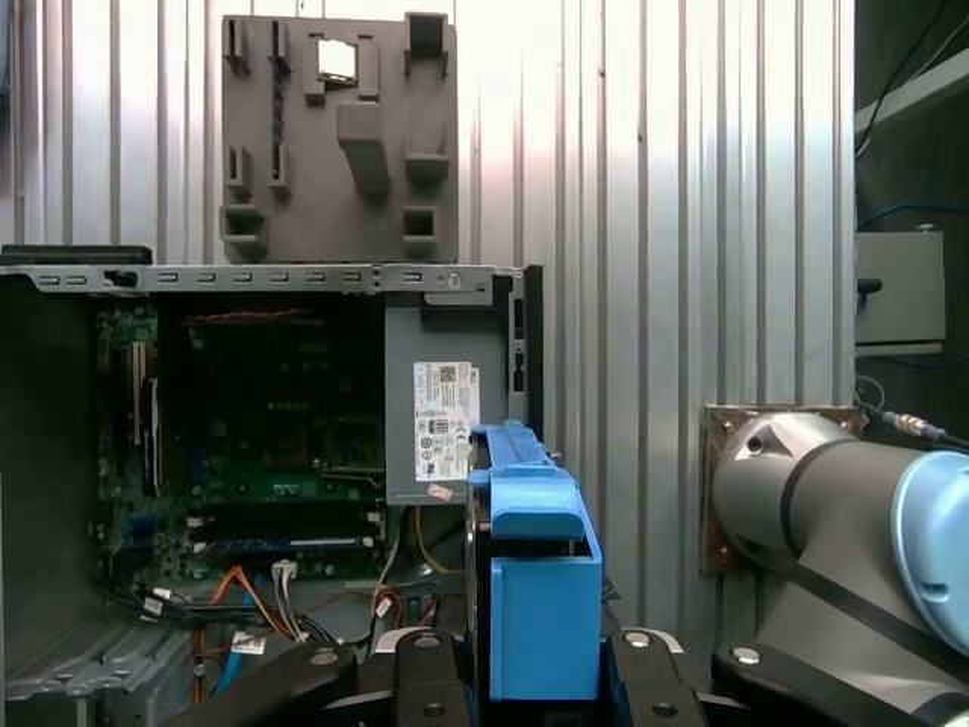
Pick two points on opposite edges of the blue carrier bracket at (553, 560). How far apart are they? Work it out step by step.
Physical span ≈ 2.1 cm
Edges: (490, 566), (600, 556)
Span in pixels = √((600 - 490)² + (566 - 556)²) = 110 px
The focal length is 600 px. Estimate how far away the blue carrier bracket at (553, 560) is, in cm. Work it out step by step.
Depth = focal length · physical span / span in pixels = 600 · 2.1 / 110 = 11.5 cm
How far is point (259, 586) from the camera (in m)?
0.491
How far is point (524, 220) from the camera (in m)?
0.560
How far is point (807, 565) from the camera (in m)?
0.422
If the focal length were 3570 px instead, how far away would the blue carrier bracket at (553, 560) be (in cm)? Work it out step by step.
Depth = focal length · physical span / span in pixels = 3570 · 2.1 / 110 = 68.2 cm
